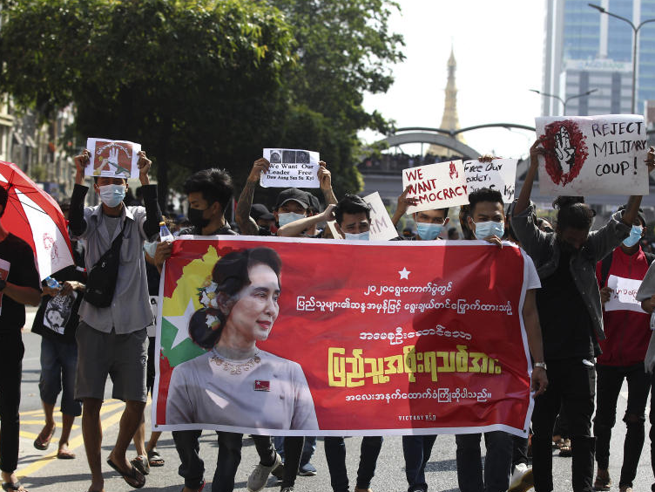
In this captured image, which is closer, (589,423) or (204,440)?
(589,423)

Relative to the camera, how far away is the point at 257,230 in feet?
23.9

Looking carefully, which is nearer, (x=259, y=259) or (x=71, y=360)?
(x=259, y=259)

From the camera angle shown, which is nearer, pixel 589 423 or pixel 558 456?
pixel 589 423

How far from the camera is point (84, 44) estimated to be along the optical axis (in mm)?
23264

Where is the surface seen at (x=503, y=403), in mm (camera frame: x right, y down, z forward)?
(1022, 911, 6179)

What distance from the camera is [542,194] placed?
22.1ft

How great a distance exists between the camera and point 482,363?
20.6ft

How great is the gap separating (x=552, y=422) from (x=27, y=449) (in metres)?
4.35

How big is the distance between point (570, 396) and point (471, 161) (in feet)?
7.52

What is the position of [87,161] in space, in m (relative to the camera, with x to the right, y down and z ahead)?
(-1.46, -0.51, 6.52)

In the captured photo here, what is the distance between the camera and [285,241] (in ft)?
20.7

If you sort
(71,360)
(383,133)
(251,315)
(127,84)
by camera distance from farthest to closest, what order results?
1. (383,133)
2. (127,84)
3. (71,360)
4. (251,315)

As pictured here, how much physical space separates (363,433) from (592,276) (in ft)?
5.59

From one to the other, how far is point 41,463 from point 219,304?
2738 millimetres

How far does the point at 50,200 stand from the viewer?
6.96m

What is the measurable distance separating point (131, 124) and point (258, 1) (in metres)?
11.8

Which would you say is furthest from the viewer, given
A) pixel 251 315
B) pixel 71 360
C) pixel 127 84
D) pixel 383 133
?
pixel 383 133

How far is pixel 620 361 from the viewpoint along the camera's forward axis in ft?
23.9

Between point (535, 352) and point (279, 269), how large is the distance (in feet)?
5.14

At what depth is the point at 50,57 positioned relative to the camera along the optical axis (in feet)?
77.1

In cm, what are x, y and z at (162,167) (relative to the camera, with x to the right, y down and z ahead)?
(-429, -202, 2785)

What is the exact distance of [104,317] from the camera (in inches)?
264
